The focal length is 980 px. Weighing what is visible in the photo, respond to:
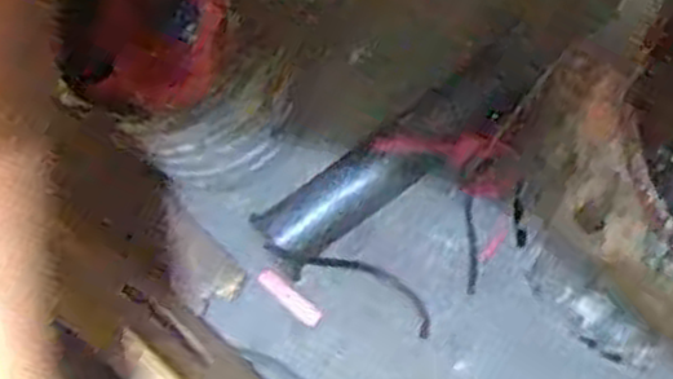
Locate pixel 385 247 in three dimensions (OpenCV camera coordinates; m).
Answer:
(0.032, 0.038, 0.639)

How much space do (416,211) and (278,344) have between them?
0.124m

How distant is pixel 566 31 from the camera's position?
2.060 ft

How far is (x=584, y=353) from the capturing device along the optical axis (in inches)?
24.14

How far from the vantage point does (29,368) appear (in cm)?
27.1

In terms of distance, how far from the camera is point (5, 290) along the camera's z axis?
10.52 inches

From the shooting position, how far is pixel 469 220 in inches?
24.97

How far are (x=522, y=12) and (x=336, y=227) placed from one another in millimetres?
186

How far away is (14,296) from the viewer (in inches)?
10.59

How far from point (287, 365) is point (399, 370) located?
7.2 centimetres

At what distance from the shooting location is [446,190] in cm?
63.8

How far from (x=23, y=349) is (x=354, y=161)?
37.7cm

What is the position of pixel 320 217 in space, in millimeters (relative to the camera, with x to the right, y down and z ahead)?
(-9, 18, 616)

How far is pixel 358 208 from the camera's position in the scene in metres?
0.635

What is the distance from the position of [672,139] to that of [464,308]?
0.308 metres

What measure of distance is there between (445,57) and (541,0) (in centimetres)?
7.3

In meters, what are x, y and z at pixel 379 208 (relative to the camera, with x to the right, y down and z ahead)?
(0.028, 0.013, 0.640)

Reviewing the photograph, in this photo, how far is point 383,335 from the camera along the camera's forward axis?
2.071ft
